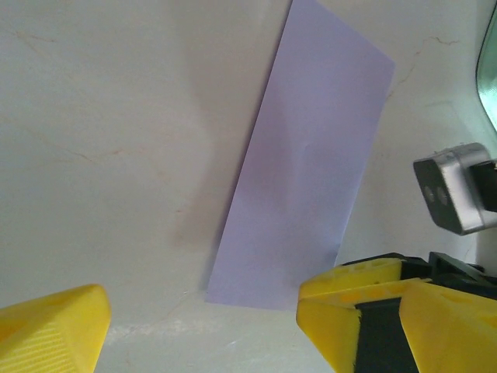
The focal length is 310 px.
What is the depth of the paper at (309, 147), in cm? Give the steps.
True size ≈ 20.4 cm
Edge pixels: (261, 307), (346, 26)
Apparent size = √((346 − 261)² + (307 − 26)²) = 294 px
Depth = focal length × true size ÷ apparent size = 310 × 20.4 ÷ 294 = 21.5 cm
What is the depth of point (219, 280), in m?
0.18
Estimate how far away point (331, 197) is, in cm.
22.7
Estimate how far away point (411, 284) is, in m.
0.09
